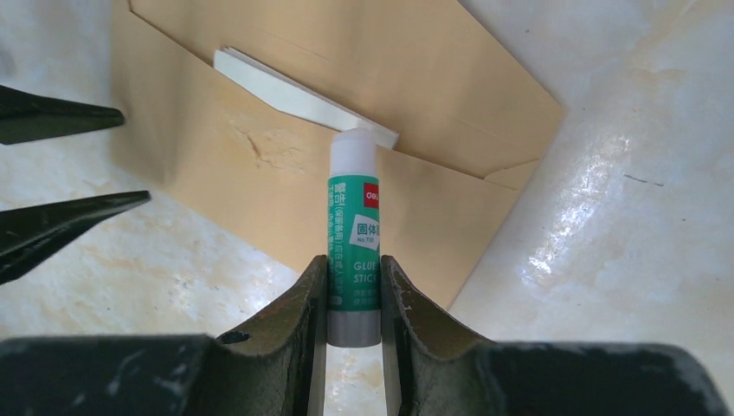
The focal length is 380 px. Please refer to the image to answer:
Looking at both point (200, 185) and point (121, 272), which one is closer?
point (200, 185)

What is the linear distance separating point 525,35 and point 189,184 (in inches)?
7.32

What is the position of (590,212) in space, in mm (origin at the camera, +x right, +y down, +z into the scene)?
(86, 1, 143)

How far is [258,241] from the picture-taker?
212mm

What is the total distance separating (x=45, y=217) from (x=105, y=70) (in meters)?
0.095

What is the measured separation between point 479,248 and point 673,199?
0.071 m

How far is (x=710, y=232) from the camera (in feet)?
0.430

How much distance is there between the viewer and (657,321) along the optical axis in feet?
0.486

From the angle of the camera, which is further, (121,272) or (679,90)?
(121,272)

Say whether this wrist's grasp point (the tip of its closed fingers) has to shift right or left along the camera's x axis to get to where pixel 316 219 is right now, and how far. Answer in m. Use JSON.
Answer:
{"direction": "left", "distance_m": 0.022}

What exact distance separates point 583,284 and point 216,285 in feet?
0.674

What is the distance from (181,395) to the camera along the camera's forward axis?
0.030 m

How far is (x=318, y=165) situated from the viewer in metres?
0.179

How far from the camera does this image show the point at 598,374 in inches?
1.25

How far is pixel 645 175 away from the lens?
0.132 m

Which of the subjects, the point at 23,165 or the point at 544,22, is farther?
the point at 23,165

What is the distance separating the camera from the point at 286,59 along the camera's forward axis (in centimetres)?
16.6

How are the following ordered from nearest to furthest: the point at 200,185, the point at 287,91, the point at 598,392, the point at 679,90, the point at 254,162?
the point at 598,392
the point at 679,90
the point at 287,91
the point at 254,162
the point at 200,185

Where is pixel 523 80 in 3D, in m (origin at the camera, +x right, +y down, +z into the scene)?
(0.057, -0.047, 0.135)

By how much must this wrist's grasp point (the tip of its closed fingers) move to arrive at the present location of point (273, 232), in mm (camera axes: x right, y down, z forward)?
(-48, -8, 56)

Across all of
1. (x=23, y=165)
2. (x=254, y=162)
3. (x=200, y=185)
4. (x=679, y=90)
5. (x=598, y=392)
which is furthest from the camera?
(x=23, y=165)

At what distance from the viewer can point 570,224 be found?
0.147 metres

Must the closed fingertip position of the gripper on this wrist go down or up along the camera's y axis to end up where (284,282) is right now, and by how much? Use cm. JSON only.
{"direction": "down", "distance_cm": 2.1}

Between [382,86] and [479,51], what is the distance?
0.040 m

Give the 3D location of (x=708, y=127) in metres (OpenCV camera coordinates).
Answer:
(0.111, -0.027, 0.121)

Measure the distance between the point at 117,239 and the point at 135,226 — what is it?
27 mm

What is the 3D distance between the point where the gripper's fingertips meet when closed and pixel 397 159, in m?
0.049
